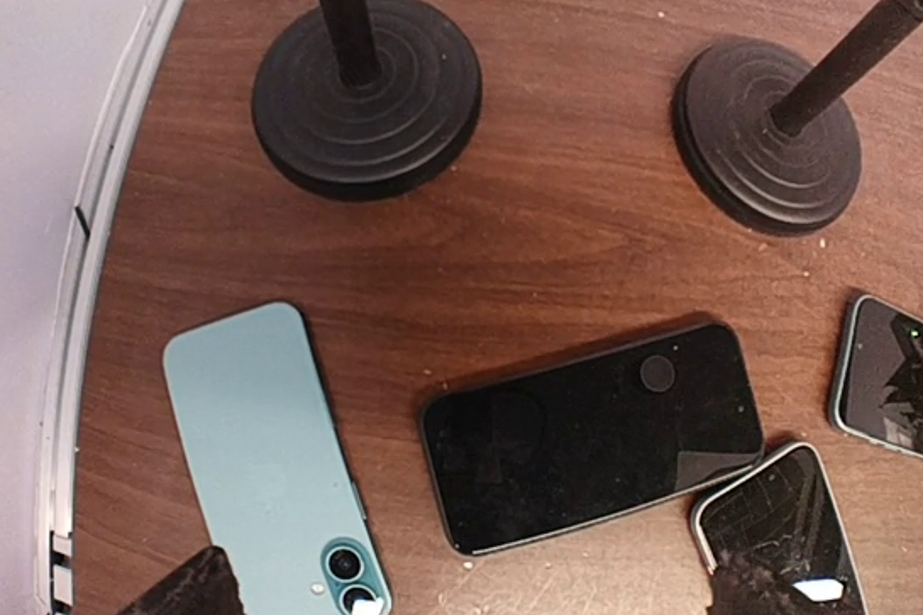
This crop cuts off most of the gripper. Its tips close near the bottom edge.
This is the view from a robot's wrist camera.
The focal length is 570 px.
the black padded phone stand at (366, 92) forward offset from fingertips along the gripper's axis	199mm
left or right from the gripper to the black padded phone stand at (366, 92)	left
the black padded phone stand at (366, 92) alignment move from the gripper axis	left 51mm, up 69mm
